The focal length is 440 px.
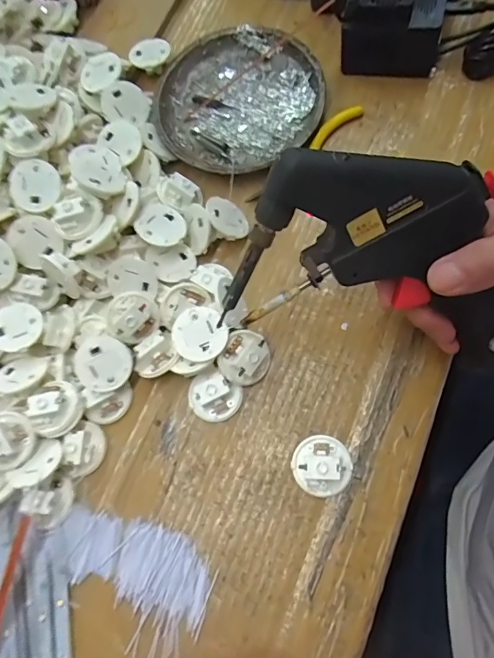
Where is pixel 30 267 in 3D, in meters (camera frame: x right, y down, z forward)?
(-0.164, -0.047, 0.333)

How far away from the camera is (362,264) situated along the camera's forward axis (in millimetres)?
236

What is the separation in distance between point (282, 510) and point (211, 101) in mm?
343

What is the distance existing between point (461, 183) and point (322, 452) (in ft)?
0.589

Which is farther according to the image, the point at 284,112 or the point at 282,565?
the point at 284,112

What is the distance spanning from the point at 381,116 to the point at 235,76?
0.135 metres

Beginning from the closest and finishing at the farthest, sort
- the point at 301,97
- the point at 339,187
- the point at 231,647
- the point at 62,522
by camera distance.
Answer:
the point at 339,187, the point at 231,647, the point at 62,522, the point at 301,97

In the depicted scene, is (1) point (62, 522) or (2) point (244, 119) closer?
(1) point (62, 522)

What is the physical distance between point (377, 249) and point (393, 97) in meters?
0.211

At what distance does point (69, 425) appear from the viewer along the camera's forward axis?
0.310 meters

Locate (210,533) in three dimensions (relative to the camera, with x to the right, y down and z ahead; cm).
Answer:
(-2.4, 13.7, 29.4)

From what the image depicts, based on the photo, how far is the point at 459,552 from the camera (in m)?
0.398

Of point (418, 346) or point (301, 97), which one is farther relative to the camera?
point (301, 97)

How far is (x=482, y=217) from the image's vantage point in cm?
22.4

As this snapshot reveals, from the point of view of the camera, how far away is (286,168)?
8.26 inches

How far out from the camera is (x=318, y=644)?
267 millimetres

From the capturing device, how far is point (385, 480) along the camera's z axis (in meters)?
0.289

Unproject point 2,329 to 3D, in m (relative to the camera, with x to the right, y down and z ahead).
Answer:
(-0.181, 0.000, 0.324)

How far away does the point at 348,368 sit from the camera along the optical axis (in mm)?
314

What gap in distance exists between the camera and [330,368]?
1.031 feet

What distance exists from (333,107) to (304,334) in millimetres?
202

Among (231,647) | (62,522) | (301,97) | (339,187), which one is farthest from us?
(301,97)

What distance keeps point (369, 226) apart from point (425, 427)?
150 millimetres
